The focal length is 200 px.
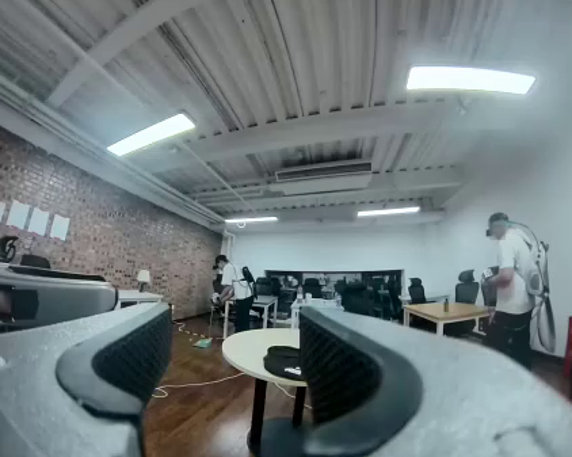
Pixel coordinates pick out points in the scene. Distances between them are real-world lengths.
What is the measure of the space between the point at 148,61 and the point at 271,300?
160.13 inches

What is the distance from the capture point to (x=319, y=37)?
1.25 m

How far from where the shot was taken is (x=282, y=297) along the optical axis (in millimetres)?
5341

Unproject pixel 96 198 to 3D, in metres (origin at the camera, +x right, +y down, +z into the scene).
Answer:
(-2.598, -0.355, 2.053)

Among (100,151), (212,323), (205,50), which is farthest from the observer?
(212,323)

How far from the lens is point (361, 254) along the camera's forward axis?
5069 millimetres

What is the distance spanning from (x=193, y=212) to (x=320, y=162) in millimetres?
2924

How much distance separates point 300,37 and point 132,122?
6.980 feet

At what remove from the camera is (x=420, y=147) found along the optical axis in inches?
108.92

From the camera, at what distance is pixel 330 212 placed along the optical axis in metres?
5.09

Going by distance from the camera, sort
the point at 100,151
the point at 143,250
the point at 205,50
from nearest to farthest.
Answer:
the point at 205,50 < the point at 100,151 < the point at 143,250

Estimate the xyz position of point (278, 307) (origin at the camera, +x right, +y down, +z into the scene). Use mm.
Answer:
(-151, 2081, 5347)

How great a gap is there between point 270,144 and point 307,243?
137.27 inches

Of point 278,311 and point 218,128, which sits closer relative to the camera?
point 218,128

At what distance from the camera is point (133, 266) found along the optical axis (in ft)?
8.98

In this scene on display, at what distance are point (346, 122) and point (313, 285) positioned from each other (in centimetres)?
405.4

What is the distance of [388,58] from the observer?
4.662ft

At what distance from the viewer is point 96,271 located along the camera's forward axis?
2.07 metres

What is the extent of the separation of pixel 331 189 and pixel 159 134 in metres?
2.70

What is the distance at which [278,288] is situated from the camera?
17.561ft

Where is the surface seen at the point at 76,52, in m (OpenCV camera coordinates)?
(-1.450, -1.272, 0.644)

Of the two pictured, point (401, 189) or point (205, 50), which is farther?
point (401, 189)

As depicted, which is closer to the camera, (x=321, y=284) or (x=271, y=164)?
(x=271, y=164)
